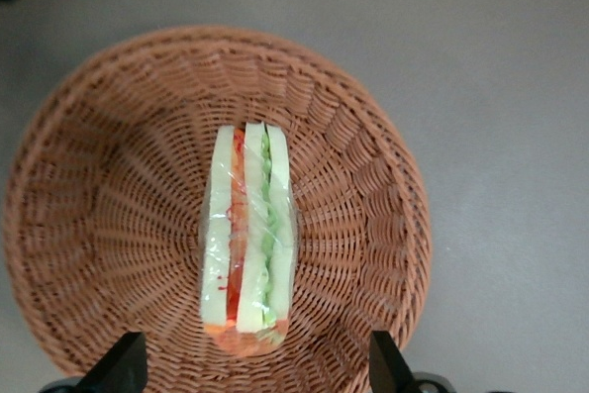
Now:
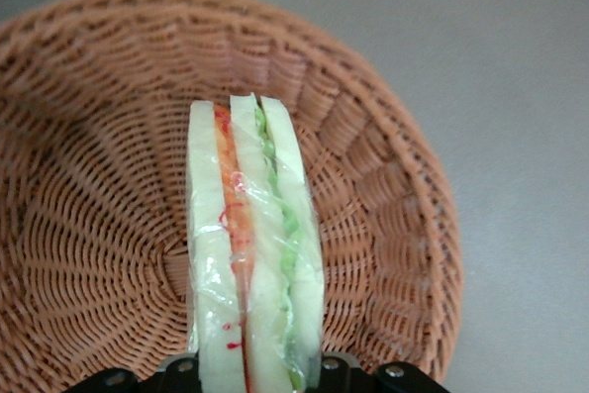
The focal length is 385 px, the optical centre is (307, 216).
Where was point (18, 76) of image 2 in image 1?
[103, 92]
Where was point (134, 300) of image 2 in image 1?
[178, 263]
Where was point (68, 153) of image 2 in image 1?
[131, 148]
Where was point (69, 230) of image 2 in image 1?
[131, 207]
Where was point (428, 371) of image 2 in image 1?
[403, 319]
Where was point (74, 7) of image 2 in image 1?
[147, 43]
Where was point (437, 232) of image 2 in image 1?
[411, 211]
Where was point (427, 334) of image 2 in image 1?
[404, 290]
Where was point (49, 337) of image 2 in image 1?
[112, 291]
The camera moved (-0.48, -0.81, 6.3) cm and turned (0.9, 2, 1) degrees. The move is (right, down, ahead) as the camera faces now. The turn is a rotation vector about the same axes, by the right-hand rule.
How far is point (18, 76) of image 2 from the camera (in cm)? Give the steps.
Match in image 1: (103, 92)
Lens distortion: small
With the camera's turn undone = (103, 92) rotated by (-0.9, -2, -1) degrees = (84, 100)
Parallax in x = 84 - 18 = 66 px
Pixels from centre = 84 - 307 = -223 px
Depth = (focal length × move right - pixels from centre × move ahead) / parallax = (385 × (-0.48) - (-223) × 6.3) / 66 = (-184.8 - (-1404.9)) / 66 = 1220.1 / 66 = 18.5 cm
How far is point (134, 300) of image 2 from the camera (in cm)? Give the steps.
Match in image 1: (178, 263)
Lens distortion: small
With the camera's turn undone = (178, 263) rotated by (-0.9, -2, -1) degrees = (163, 272)
Parallax in x = 163 - 134 = 29 px
Pixels from centre = 163 - 307 = -144 px
Depth = (focal length × move right - pixels from centre × move ahead) / parallax = (385 × (-0.48) - (-144) × 6.3) / 29 = (-184.8 - (-907.2)) / 29 = 722.4 / 29 = 24.9 cm
